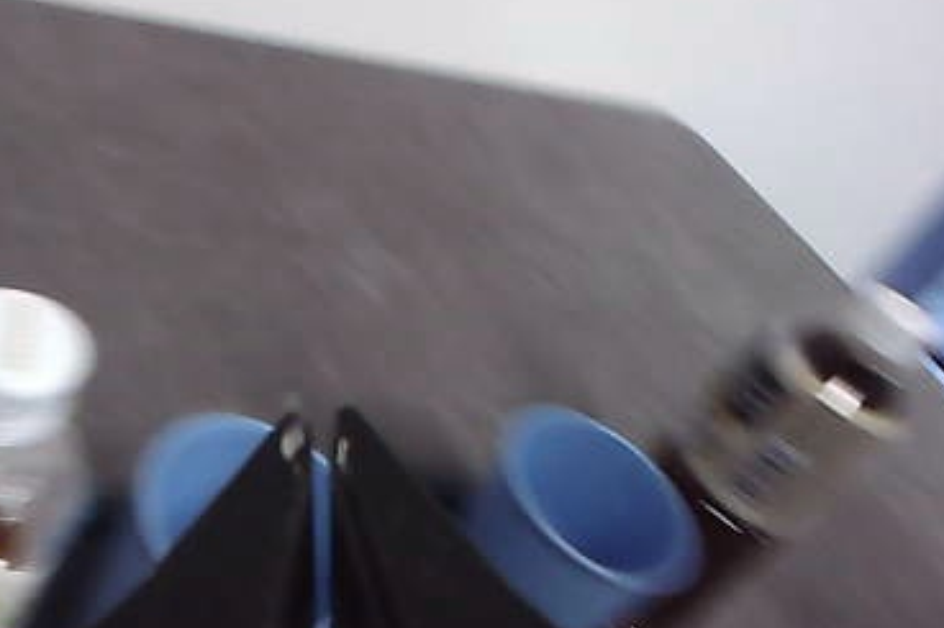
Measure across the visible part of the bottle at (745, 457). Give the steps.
Physical size ~ 6.8 cm
Endpoints: (700, 413), (812, 522)
Size in the image = sqrt((812 - 700)**2 + (522 - 413)**2) = 156 px
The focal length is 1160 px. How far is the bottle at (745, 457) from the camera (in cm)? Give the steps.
Distance = focal length * physical size / size in the image = 1160 * 6.8 / 156 = 50.6 cm
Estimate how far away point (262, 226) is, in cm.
71.2
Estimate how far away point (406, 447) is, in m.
0.614
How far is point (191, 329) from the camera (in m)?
0.609
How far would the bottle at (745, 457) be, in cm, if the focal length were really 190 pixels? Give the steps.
Distance = focal length * physical size / size in the image = 190 * 6.8 / 156 = 8.3 cm
